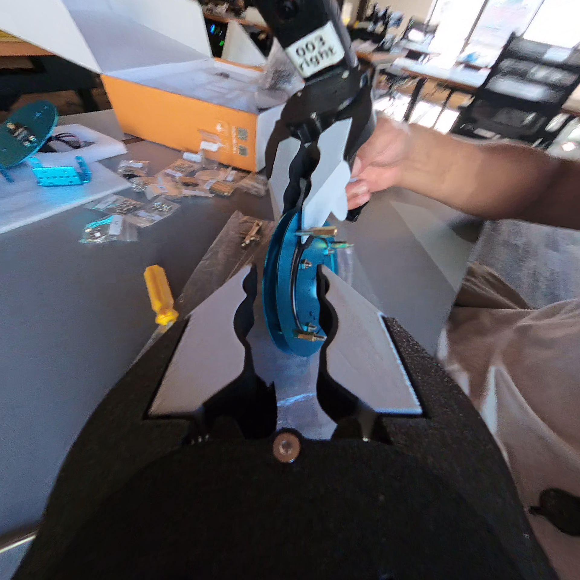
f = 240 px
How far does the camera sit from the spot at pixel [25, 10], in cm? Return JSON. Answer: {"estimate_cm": 38.0}
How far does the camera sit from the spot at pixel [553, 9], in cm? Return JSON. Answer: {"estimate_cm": 357.7}
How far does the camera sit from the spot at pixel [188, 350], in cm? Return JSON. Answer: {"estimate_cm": 7.9}
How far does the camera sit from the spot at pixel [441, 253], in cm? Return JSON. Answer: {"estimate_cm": 35.1}
